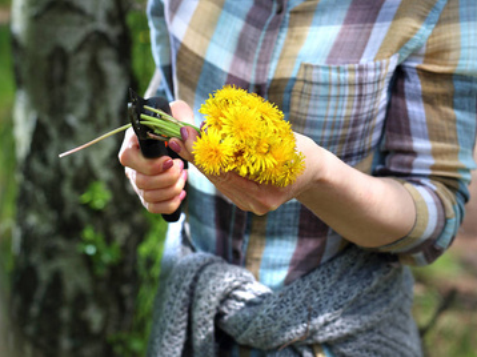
Operator: Is the shirt pocket nearer to the camera than the bouquet of dandelion at (233, 136), or the other way round?
Robot: the bouquet of dandelion
Operator: Give the depth of the pruning shears relative to the camera.
Robot: ~92.1 centimetres
Operator: What's the distance to the spot at (389, 277) from the camera position?
Robot: ~108.6 centimetres
Operator: camera to the spot at (201, 81) distance pls
Robot: ~109.8 centimetres
Operator: Calculate the distance from the bouquet of dandelion at (233, 136) to the pruning shears at (145, 131).
Robot: ~12.2 centimetres
Operator: Tell me the distance from the viewpoint to the spot at (249, 48).
Robot: ~106.6 centimetres
